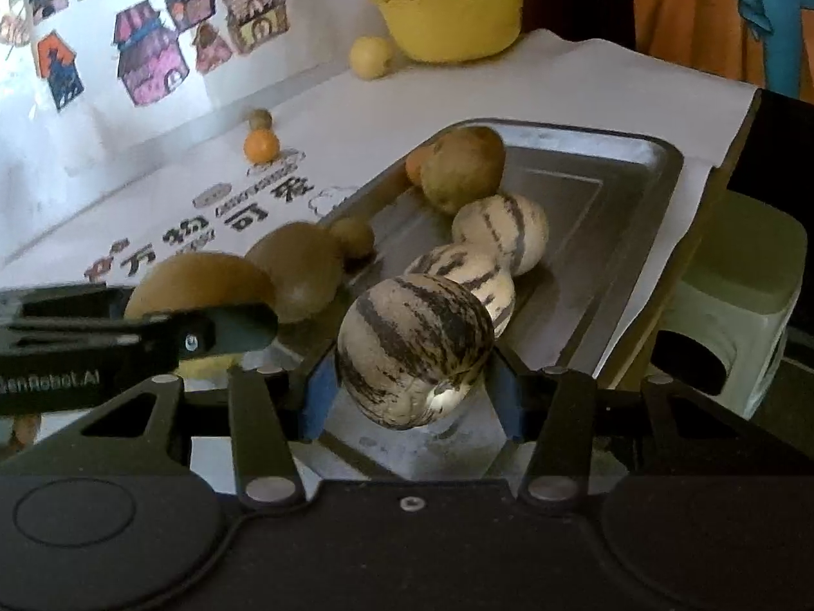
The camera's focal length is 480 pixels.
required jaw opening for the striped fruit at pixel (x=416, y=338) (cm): 3.8
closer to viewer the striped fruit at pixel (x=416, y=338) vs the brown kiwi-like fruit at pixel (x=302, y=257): striped fruit
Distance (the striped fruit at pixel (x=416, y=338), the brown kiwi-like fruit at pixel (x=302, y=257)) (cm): 14.1
